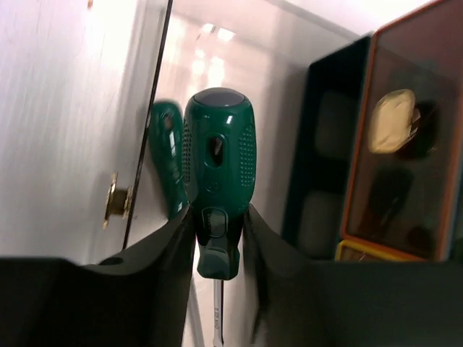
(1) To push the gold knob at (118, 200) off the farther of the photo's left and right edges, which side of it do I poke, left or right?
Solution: left
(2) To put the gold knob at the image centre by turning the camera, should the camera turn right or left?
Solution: left
